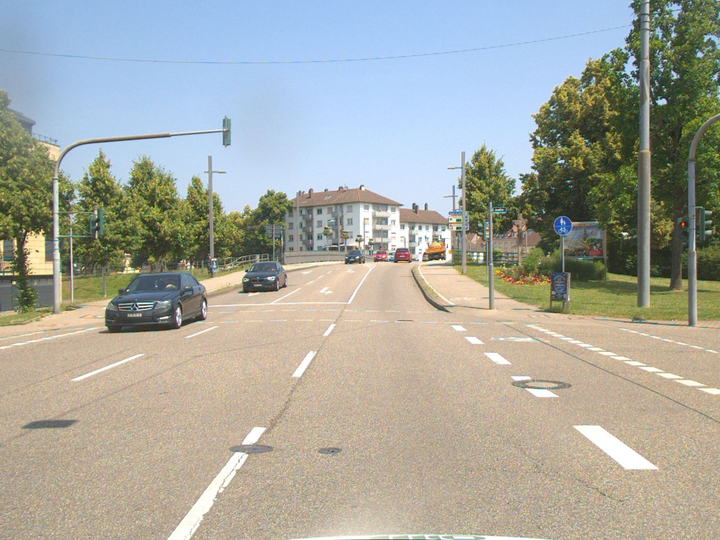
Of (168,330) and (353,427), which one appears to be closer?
(353,427)

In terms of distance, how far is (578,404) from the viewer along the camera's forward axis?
27.2ft

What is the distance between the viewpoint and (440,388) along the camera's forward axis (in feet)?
31.1

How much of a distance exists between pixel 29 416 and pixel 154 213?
38650 mm

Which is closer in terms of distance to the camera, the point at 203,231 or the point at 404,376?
the point at 404,376

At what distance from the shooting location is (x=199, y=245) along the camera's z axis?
55383 millimetres

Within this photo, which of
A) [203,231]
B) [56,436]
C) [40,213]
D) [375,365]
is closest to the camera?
[56,436]

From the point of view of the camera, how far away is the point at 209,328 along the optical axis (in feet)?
64.2

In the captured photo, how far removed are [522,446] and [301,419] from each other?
2.41 metres

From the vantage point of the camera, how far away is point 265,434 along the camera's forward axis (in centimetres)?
714

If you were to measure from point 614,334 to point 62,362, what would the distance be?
12.1 metres

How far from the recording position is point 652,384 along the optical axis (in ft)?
31.9

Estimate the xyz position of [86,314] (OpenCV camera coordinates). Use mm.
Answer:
(-9459, 1465, 25551)

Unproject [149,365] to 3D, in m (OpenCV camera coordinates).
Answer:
(-3.40, 1.48, 11.92)

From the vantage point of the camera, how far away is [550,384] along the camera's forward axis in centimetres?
983

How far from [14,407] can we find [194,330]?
35.0 ft

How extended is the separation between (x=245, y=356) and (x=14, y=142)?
2488 centimetres

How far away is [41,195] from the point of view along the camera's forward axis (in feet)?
108

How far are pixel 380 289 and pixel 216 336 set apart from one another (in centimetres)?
2088

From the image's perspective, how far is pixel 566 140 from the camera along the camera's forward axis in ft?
191

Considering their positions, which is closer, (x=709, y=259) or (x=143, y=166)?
(x=143, y=166)

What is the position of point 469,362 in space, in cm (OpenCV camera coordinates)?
(183, 147, 1210)

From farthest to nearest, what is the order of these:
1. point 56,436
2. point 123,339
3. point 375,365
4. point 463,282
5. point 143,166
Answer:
point 143,166 > point 463,282 > point 123,339 > point 375,365 > point 56,436
